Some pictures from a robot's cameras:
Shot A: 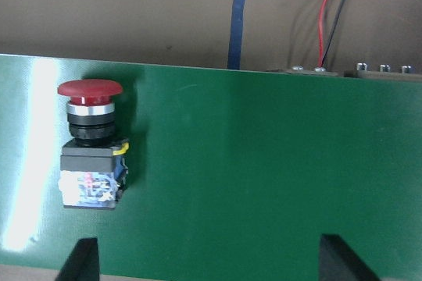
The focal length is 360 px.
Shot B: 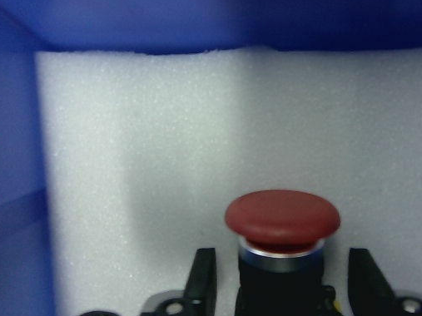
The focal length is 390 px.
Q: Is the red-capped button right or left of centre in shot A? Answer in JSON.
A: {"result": "left"}
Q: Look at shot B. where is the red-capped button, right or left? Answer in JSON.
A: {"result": "right"}
